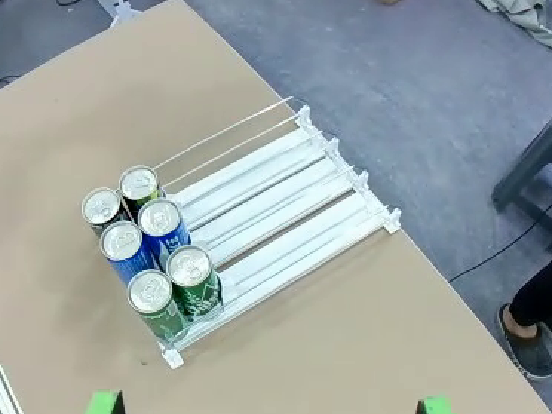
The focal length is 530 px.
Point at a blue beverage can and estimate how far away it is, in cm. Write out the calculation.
Pixel: (161, 217)
Endpoints: (145, 240), (185, 224)
Size in the image = sqrt((185 - 145)^2 + (240 - 224)^2) = 43 px
True size ≈ 5.1 cm
Depth = focal length * true size / size in the image = 530 * 5.1 / 43 = 62.9 cm
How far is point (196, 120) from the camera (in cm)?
86.0
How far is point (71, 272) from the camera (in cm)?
75.8
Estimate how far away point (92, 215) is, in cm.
65.1
